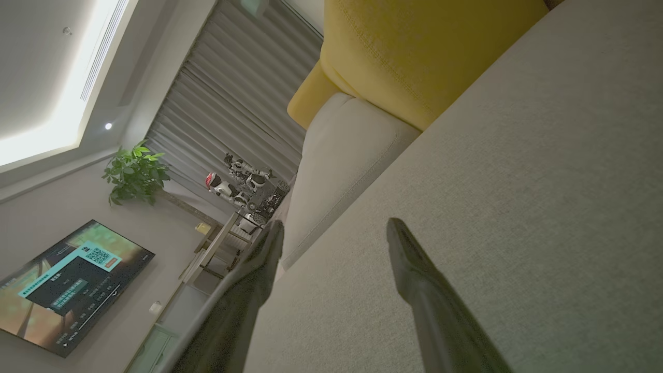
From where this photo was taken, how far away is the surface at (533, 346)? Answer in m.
0.145 m
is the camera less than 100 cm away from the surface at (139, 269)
no
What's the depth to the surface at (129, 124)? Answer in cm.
363.3 cm
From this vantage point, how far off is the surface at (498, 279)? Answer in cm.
18.1 cm
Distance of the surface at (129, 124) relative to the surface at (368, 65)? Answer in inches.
174.0 in
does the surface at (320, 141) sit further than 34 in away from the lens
yes
